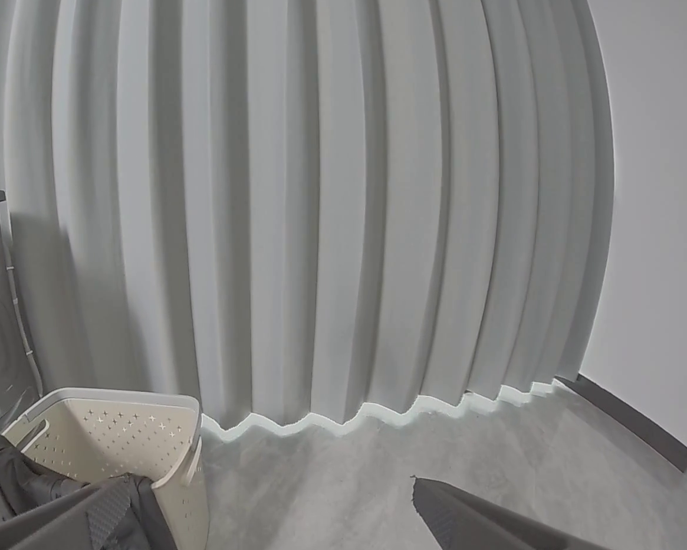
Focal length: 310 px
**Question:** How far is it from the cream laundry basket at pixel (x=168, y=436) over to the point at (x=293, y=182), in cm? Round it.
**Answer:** 72 cm.

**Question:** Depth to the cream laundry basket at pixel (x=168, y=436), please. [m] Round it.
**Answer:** 0.53 m.

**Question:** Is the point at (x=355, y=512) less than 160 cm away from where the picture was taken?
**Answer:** Yep.

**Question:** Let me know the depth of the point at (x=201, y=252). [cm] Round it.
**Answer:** 81 cm.

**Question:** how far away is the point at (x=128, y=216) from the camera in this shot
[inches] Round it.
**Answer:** 30 in.

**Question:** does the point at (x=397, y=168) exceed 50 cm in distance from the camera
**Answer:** Yep.

